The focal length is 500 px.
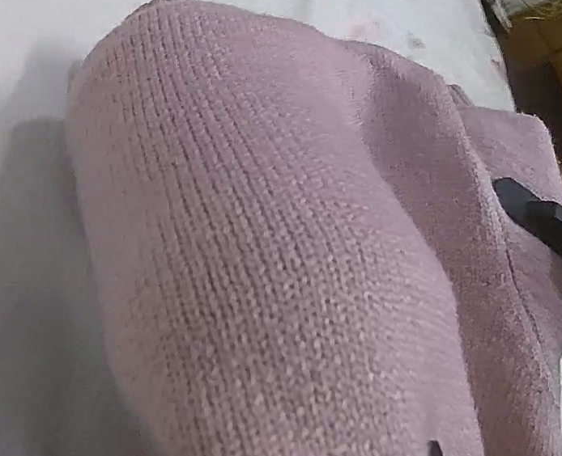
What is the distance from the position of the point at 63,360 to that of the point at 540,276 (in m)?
0.182

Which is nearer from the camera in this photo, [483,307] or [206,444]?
[206,444]

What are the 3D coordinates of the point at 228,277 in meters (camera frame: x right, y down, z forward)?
(-0.010, 0.009, 0.090)

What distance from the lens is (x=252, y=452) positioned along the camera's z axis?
76 mm

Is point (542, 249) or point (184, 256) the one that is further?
point (542, 249)

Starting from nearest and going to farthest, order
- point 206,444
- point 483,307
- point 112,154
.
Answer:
point 206,444, point 112,154, point 483,307

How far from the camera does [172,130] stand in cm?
10.8

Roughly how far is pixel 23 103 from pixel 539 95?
7.043 ft

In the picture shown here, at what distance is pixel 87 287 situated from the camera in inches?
7.17

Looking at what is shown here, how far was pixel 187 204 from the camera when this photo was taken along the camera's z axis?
0.099 metres

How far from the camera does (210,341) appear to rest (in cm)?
8.6

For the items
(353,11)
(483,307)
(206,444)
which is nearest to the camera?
(206,444)

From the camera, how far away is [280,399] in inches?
3.21

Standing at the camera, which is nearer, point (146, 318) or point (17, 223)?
point (146, 318)

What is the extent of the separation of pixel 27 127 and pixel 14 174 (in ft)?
0.078

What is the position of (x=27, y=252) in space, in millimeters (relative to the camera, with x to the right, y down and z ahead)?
(-95, 4, 169)

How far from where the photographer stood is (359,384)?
0.280 feet

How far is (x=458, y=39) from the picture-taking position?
0.774m

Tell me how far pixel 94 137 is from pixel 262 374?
2.95 inches

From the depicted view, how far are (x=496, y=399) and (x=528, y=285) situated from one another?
46 mm

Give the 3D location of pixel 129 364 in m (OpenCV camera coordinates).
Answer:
(-0.030, 0.025, 0.093)

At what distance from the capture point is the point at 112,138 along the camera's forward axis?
11.5 centimetres

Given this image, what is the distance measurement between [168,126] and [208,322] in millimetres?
47
